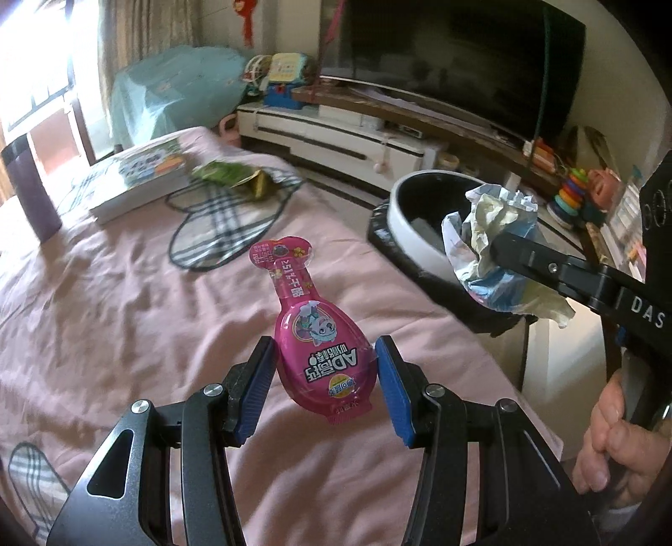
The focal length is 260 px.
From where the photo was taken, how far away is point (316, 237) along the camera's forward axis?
0.815ft

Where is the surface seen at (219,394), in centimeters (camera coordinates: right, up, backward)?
(-3.3, -3.8, -7.4)

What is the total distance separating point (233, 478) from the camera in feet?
0.371

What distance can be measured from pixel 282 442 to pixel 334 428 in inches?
1.32

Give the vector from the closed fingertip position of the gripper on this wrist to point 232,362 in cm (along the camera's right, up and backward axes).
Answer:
(-6.3, -2.6, -3.7)

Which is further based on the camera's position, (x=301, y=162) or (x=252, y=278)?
(x=301, y=162)

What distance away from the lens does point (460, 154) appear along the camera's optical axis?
0.931 metres

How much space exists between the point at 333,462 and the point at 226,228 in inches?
9.32

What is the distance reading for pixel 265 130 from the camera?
130.6 centimetres

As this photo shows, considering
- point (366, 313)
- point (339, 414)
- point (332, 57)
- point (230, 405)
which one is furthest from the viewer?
point (332, 57)

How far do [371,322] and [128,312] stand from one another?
213 millimetres

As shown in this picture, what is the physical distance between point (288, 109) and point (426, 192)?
4.008 feet

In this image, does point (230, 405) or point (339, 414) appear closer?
point (230, 405)

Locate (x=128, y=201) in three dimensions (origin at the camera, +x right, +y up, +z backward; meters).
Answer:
(-0.269, 0.104, -0.274)

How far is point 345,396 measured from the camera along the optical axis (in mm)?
98

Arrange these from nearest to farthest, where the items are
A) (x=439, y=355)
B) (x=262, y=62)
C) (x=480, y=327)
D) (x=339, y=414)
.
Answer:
1. (x=339, y=414)
2. (x=439, y=355)
3. (x=480, y=327)
4. (x=262, y=62)

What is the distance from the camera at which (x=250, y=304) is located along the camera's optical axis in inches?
7.91

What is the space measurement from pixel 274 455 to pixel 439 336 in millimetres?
143

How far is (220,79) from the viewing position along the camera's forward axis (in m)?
1.163

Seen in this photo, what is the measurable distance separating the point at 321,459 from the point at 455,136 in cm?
104.7

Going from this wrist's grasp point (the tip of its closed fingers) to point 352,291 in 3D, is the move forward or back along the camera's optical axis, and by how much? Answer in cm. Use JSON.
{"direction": "forward", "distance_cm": 7.9}

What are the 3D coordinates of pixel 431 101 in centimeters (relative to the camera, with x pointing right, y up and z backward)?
(48.3, 77.4, -88.1)

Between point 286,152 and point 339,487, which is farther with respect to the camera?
point 286,152

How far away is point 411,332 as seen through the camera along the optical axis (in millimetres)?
185

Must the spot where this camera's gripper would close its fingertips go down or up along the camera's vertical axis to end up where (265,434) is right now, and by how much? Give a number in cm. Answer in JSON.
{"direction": "down", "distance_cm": 6.2}

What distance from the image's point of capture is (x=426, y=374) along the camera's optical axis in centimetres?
16.1

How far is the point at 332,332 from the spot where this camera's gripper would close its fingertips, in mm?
22
